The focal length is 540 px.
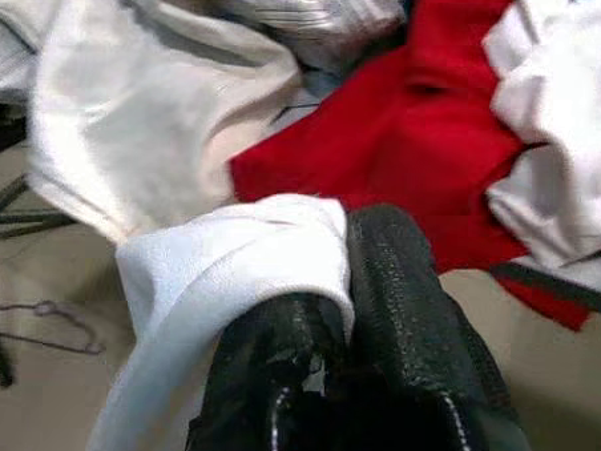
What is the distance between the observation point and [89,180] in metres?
0.371

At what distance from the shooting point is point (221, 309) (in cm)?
6.5

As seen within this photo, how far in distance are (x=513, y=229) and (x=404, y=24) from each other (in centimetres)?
18.7

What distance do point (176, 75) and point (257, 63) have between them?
0.201ft

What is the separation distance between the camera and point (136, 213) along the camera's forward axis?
1.236 feet

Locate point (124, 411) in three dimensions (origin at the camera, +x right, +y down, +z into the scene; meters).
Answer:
(-0.025, 0.026, 0.076)

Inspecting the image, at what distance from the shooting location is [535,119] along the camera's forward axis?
0.316 meters

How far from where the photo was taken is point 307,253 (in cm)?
7.1

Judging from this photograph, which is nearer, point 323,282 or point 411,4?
point 323,282

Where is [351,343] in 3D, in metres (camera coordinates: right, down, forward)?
(0.006, 0.014, 0.066)

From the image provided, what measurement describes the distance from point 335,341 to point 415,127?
28.9cm

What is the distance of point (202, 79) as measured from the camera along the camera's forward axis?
385 millimetres

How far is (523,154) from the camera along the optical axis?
32.7 centimetres

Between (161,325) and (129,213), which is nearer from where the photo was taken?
(161,325)

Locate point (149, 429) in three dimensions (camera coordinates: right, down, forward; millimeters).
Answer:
(-21, 28, 76)

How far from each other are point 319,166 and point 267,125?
73mm

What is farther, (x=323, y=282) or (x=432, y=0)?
(x=432, y=0)

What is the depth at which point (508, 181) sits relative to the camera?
326mm

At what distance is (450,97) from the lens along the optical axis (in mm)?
354

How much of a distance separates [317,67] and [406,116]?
4.40 inches
